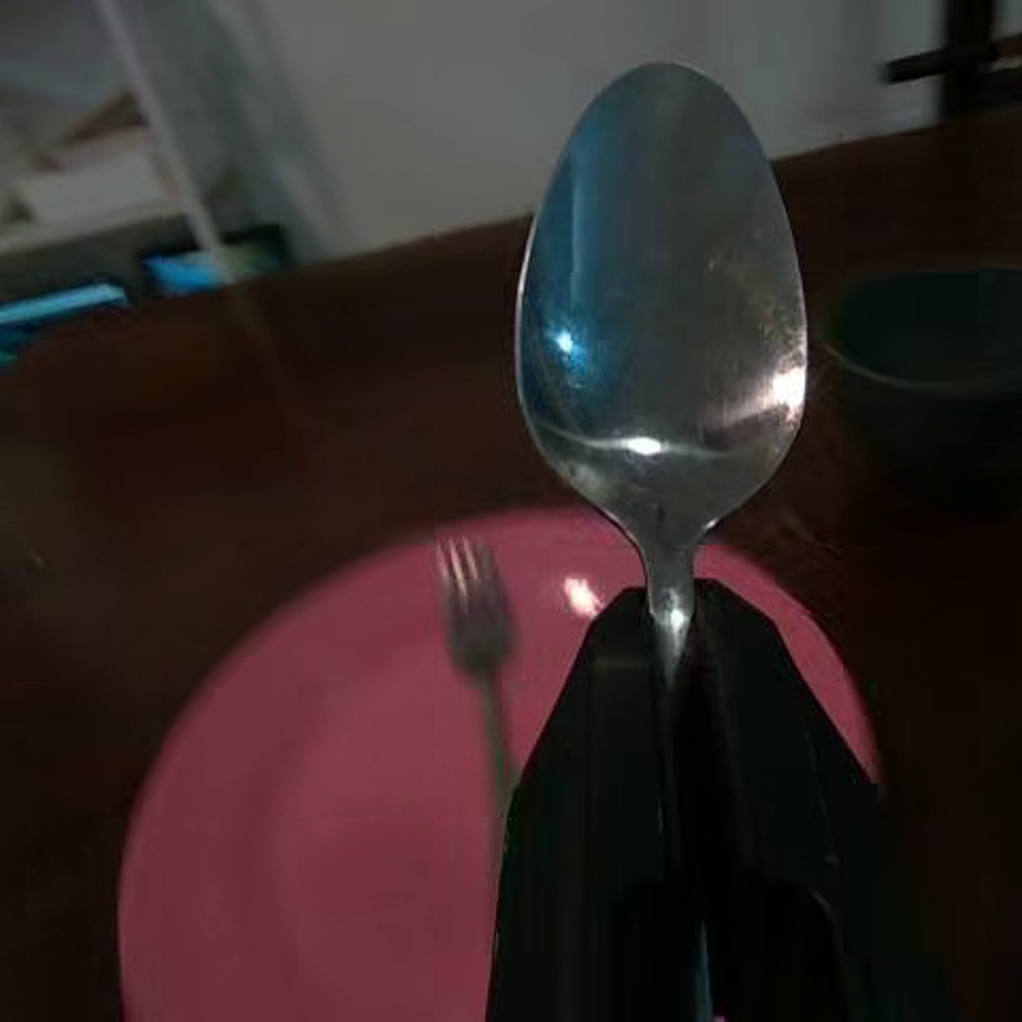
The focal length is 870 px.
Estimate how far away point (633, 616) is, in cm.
9.3
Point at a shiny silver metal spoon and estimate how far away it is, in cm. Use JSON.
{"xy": [661, 320], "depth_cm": 12.3}
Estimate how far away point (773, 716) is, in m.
0.077
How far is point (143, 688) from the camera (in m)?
0.317
